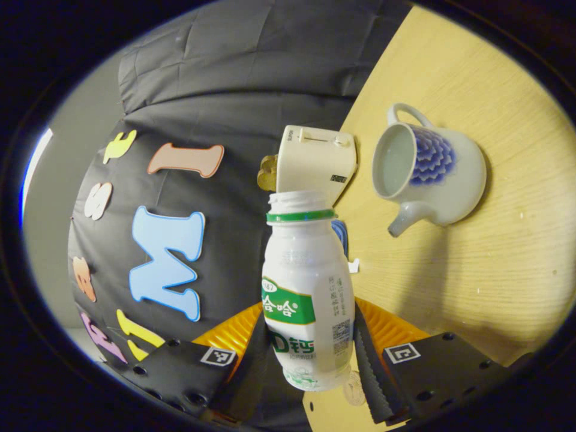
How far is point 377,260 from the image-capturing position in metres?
0.254

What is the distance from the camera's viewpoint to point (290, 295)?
0.082m

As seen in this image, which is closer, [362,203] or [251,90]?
[362,203]

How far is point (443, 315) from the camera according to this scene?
104 millimetres

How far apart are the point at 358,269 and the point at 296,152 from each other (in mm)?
273

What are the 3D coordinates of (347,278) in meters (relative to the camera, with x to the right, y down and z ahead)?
(0.031, 0.037, 0.092)

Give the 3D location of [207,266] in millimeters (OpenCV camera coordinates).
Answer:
(-246, 170, 525)

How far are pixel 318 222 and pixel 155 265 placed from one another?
0.647m

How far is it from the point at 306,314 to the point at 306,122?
24.96 inches

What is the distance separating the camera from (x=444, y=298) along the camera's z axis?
0.110 m

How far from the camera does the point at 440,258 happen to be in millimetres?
130

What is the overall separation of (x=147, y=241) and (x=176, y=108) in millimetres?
641

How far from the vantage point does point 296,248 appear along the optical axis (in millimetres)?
87

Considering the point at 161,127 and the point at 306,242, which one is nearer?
the point at 306,242

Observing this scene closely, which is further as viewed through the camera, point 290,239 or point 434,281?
point 434,281

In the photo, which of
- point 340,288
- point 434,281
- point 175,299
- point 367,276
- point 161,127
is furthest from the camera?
point 161,127

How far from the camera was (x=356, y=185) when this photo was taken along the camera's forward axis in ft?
1.266

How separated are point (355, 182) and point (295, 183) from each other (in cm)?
13.3

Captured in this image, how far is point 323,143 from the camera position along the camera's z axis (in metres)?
0.357

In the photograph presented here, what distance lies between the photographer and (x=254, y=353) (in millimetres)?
67

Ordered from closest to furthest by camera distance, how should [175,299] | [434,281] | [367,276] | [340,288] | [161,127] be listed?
[340,288], [434,281], [367,276], [175,299], [161,127]

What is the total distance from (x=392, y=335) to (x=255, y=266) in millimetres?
498

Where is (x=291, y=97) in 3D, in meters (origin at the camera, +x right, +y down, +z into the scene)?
(0.002, -0.464, 0.546)
